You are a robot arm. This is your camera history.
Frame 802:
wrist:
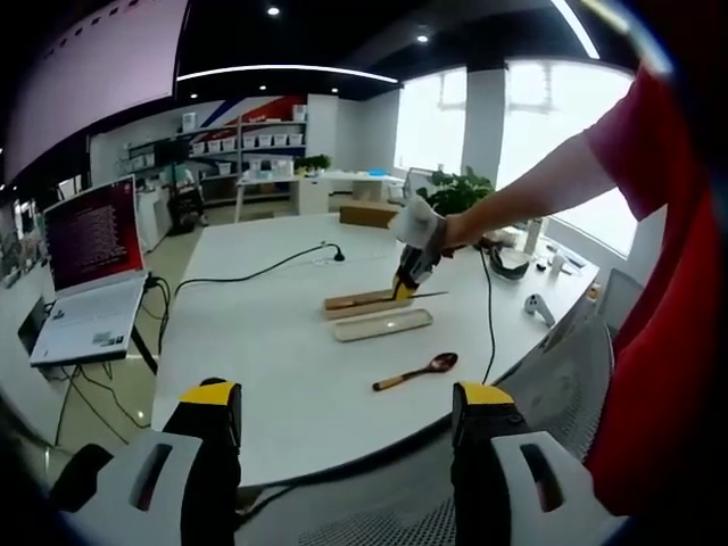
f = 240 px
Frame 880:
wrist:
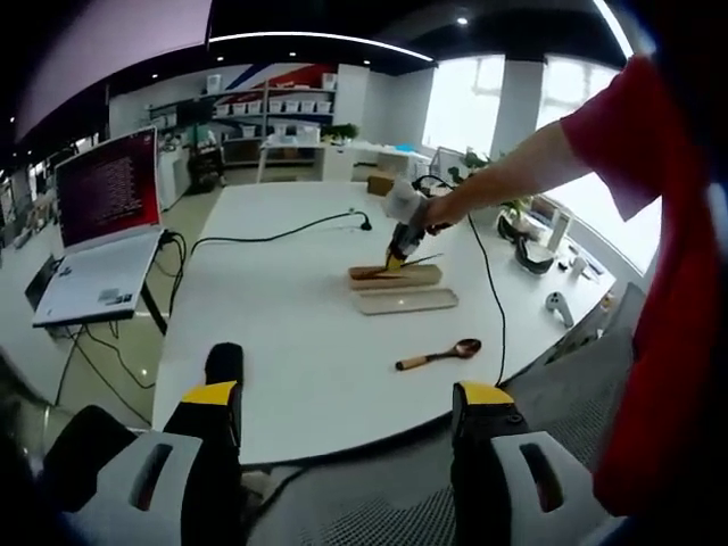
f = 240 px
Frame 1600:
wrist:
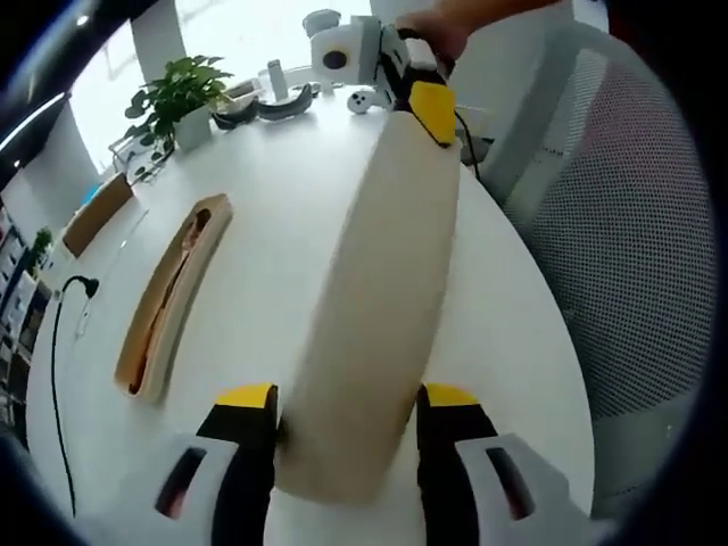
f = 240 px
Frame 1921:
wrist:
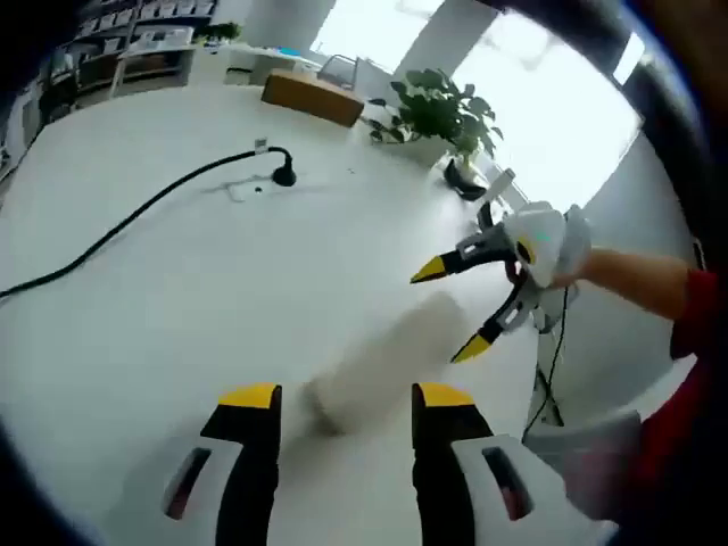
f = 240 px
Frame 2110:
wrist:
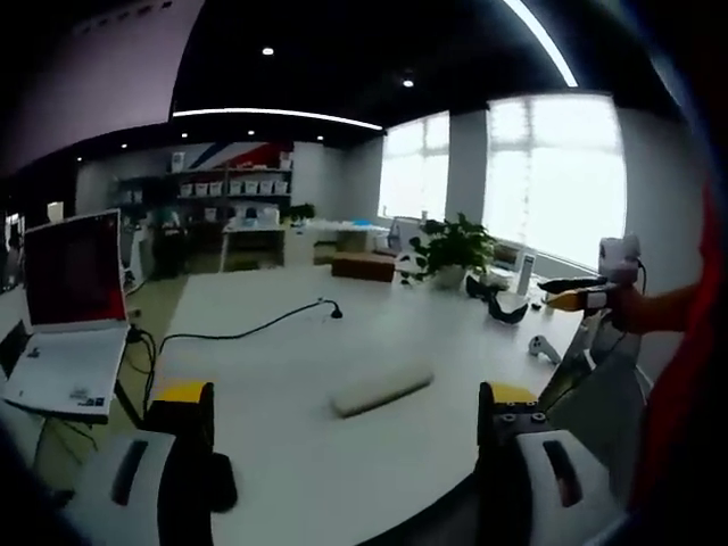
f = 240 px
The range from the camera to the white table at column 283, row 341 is 23.6 inches.
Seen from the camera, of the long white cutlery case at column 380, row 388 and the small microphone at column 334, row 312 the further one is the small microphone.
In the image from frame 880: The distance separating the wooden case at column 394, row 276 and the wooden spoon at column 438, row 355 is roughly 8.7 inches.
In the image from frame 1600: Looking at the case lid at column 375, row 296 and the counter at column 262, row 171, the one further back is the counter.
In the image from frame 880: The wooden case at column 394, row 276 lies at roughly 21.9 inches from the camera.
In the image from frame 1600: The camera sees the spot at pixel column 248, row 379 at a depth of 5.3 inches.
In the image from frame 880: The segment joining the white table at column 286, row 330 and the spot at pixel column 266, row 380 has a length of 4.2 inches.
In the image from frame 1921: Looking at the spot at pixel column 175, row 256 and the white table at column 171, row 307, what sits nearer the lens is the white table at column 171, row 307.
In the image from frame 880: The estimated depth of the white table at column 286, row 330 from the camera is 16.1 inches.
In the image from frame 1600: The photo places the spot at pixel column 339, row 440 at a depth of 3.3 inches.
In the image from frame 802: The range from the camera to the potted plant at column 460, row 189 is 40.8 inches.
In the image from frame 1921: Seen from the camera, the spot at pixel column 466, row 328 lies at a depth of 14.1 inches.
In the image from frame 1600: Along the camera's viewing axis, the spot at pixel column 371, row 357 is 3.7 inches out.
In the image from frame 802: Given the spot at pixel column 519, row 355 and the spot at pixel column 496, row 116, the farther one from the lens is the spot at pixel column 496, row 116.
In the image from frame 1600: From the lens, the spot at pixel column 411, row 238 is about 4.4 inches away.
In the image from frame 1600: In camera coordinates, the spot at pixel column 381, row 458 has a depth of 3.3 inches.
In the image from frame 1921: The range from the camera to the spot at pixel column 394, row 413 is 8.3 inches.
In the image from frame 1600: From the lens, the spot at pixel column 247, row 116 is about 24.8 inches away.
